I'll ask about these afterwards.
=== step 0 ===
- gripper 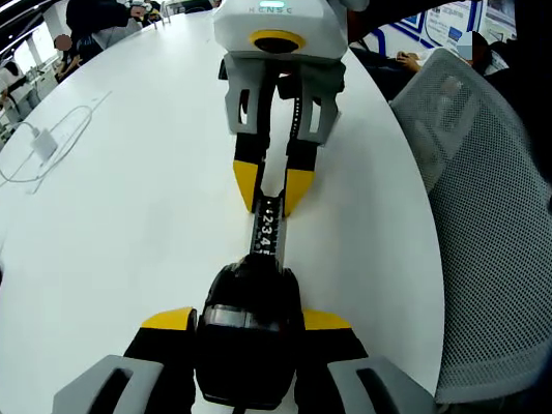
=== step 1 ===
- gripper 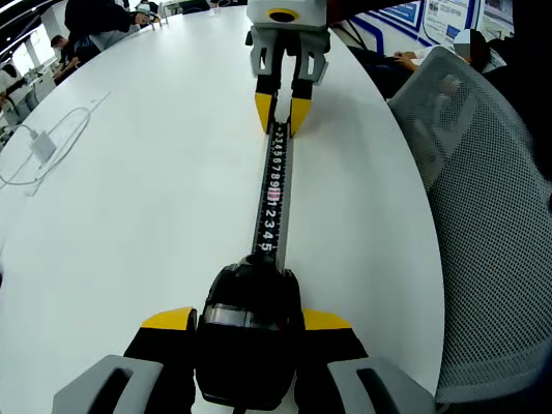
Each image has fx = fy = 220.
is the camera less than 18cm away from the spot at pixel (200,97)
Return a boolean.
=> false
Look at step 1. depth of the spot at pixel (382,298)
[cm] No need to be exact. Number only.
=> 17
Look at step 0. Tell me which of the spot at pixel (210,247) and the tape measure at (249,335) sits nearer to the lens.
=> tape measure at (249,335)
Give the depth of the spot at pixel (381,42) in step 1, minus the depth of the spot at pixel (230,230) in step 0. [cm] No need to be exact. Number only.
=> 227
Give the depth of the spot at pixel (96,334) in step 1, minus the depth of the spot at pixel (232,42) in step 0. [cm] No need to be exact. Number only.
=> 3
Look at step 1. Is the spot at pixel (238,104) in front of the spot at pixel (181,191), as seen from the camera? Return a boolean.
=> false
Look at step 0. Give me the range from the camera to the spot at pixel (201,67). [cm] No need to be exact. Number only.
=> 39
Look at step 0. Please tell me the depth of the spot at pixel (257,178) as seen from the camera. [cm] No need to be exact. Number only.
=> 18
